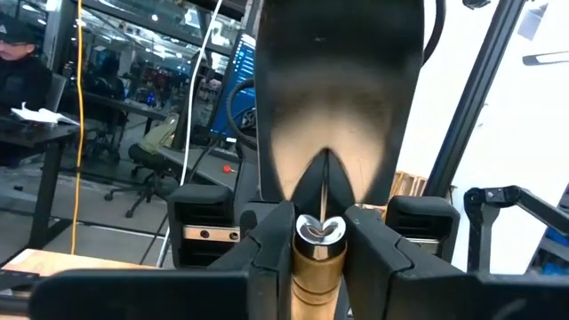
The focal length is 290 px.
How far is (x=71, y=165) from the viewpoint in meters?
2.66

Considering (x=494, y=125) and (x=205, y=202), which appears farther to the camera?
(x=494, y=125)

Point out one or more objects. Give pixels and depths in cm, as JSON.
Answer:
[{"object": "metal ferrule", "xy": [317, 233], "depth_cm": 8.8}]

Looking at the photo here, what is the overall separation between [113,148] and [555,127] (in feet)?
14.10

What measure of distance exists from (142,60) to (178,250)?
3.60m

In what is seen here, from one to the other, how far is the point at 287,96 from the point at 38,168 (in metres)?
3.29

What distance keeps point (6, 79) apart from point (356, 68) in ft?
8.13

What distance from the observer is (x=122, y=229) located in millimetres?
2258

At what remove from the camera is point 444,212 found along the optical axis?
0.612ft

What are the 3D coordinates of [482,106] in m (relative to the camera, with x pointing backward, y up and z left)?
(-0.544, 0.108, -0.372)

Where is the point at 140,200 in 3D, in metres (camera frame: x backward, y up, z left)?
(-2.825, -0.372, 1.443)

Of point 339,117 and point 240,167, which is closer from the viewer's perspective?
point 339,117

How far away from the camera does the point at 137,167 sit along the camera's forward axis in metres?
3.38

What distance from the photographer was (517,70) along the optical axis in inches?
98.31

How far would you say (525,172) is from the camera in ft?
8.21

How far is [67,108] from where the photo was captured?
2.25m

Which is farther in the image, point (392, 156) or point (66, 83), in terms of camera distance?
point (66, 83)

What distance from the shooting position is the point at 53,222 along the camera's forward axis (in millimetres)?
2004
